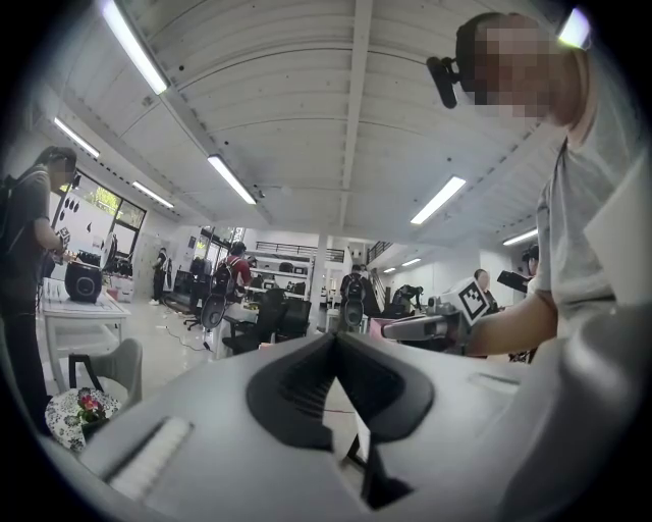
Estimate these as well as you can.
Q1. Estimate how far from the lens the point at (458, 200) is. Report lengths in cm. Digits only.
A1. 207.5

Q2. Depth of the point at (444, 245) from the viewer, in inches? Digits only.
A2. 140.6

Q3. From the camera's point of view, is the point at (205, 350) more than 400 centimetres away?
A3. No

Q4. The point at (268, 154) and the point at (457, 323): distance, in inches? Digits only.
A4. 98.8

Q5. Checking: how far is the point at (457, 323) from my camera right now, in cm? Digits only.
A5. 19.0

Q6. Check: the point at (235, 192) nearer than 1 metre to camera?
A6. No

